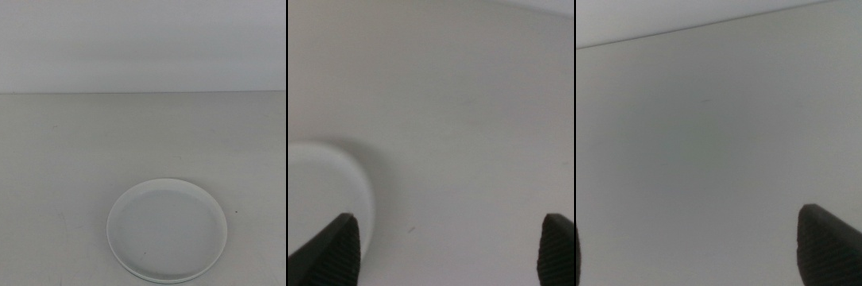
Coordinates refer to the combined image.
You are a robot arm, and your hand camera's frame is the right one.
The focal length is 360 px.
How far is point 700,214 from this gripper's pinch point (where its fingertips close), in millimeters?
285

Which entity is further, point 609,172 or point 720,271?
point 609,172

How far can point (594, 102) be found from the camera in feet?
1.531

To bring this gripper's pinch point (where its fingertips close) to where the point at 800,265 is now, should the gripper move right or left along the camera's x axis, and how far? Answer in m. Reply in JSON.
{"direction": "right", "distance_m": 0.034}

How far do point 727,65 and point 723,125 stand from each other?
0.090 metres

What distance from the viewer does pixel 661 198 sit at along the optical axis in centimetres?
40.6

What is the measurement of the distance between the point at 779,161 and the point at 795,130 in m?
0.045

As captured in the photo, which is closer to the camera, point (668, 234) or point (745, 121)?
point (668, 234)

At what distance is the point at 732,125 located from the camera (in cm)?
44.7

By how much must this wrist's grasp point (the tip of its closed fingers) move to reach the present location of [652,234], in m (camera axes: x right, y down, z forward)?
(-0.066, 0.071, 0.271)

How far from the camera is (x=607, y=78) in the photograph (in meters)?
0.481

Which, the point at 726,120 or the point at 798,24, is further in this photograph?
the point at 798,24

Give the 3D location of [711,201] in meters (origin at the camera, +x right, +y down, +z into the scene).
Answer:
(-0.009, 0.066, 0.406)

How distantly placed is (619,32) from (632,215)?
0.832 feet

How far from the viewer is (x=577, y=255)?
4.35 inches

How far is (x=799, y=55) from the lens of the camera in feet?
1.597

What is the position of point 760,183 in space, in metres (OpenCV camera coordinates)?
(0.047, 0.047, 0.416)

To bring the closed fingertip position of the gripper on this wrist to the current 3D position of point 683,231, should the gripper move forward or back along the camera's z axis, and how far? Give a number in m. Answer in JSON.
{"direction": "forward", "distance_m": 0.272}

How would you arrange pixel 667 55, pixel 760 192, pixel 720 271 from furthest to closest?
1. pixel 667 55
2. pixel 760 192
3. pixel 720 271

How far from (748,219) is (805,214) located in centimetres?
29.0

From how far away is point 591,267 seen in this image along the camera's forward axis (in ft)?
1.234

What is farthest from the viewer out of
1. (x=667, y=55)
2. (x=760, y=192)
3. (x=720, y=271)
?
(x=667, y=55)

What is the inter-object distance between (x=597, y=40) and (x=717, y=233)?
0.311 metres

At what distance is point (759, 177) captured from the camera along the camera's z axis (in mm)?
419

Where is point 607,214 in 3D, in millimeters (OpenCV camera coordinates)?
(-127, 82, 399)

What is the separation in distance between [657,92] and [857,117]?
0.816ft

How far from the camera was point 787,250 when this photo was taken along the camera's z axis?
0.386 metres
